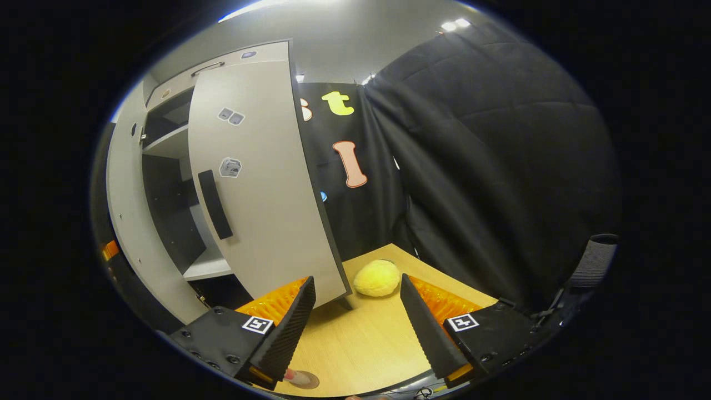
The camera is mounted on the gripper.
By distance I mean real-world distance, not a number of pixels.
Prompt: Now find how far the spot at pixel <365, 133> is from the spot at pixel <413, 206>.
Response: 0.628 m

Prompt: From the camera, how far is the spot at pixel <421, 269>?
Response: 0.726 m

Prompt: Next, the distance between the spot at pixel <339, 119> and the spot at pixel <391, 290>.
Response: 1.063 m

